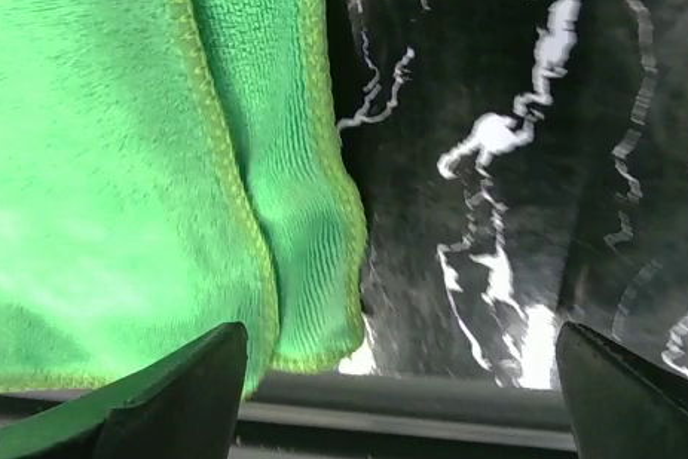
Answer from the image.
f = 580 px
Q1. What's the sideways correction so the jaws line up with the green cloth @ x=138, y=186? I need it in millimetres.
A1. left: 67

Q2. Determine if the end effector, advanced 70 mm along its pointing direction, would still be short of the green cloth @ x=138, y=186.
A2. no

